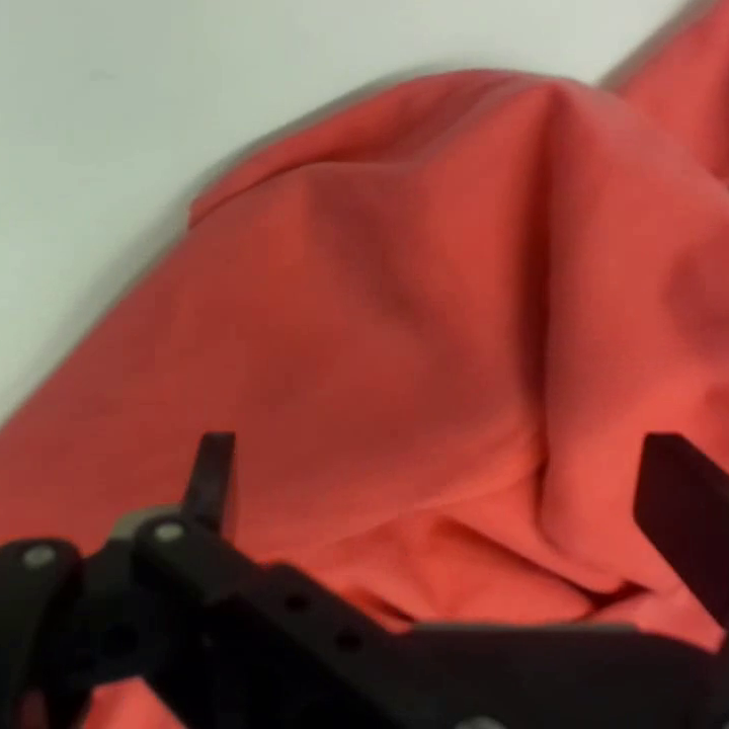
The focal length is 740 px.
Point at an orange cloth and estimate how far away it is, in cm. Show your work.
Pixel: (475, 287)
Edge pixels: (362, 102), (407, 615)
Apparent span = sqrt((407 - 362)^2 + (615 - 102)^2) = 515 px
Physical span ≈ 14.7 cm
Distance from the camera = focal length * physical span / apparent span = 740 * 14.7 / 515 = 21.1 cm
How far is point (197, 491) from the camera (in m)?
0.130
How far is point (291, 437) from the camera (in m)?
0.199
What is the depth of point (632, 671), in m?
0.089
